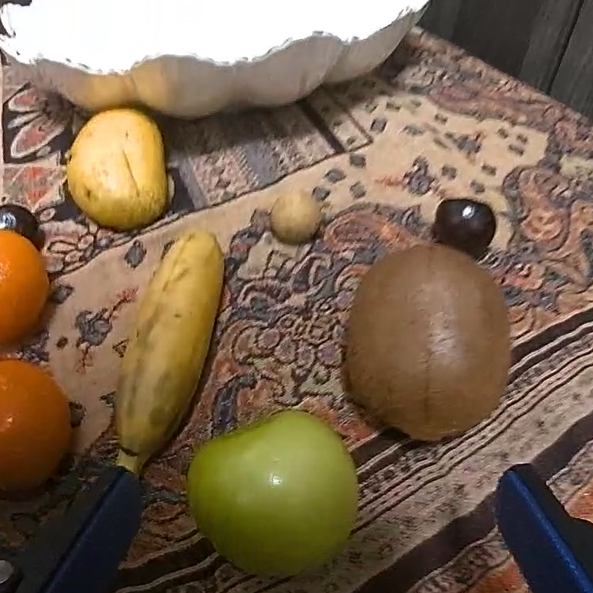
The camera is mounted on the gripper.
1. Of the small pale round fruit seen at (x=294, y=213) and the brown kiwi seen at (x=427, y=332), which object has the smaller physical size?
The small pale round fruit
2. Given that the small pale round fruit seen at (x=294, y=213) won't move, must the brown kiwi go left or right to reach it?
Left
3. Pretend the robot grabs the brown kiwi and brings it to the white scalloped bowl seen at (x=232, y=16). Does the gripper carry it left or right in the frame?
Left
